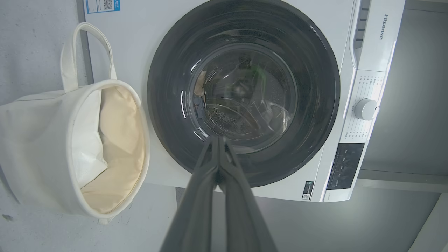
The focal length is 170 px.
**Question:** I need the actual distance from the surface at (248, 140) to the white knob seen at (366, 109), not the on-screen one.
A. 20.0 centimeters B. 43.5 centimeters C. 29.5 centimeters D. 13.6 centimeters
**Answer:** C. 29.5 centimeters

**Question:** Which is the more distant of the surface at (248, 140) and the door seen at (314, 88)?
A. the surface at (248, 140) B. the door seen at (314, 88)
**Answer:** A. the surface at (248, 140)

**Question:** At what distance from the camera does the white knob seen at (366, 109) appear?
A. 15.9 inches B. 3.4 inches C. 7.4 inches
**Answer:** A. 15.9 inches

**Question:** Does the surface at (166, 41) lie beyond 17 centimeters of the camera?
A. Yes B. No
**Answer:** A. Yes

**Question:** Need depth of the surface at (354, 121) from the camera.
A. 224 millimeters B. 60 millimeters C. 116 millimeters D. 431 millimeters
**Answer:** D. 431 millimeters

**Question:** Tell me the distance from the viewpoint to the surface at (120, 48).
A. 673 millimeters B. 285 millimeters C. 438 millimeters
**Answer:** C. 438 millimeters

